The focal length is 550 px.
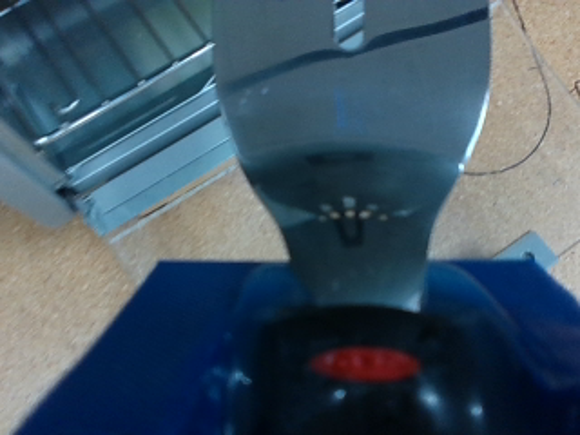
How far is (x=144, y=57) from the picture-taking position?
25.4 centimetres

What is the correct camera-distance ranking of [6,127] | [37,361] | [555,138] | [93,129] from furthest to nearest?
[555,138]
[37,361]
[93,129]
[6,127]

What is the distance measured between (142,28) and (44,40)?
0.045 metres

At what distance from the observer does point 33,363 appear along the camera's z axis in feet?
1.138

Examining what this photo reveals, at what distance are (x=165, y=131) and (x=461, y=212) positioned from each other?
206mm

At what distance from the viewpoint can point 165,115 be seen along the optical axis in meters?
0.294

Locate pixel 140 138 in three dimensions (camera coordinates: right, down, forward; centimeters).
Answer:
(-8.4, -4.1, 29.3)

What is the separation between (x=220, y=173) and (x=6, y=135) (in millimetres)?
167

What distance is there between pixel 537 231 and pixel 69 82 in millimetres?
304

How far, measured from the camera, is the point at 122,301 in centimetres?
35.8

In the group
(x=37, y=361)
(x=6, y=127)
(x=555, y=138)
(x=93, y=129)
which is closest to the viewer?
(x=6, y=127)

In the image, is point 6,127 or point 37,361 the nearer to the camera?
point 6,127

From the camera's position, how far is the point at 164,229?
37.0 centimetres

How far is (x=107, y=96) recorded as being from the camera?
0.251 metres

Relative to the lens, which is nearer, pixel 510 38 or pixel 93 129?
pixel 93 129

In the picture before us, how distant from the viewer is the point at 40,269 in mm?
360

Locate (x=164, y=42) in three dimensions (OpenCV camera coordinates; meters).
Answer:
(-0.062, -0.080, 0.256)

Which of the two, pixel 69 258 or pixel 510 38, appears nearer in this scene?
pixel 69 258

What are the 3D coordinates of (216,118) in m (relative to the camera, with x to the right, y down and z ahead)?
(-0.047, -0.055, 0.311)

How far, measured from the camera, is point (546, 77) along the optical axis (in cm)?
41.0

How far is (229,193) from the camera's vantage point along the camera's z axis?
0.378 metres

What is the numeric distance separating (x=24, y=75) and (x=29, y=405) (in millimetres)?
203

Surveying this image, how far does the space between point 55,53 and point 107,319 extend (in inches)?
6.79
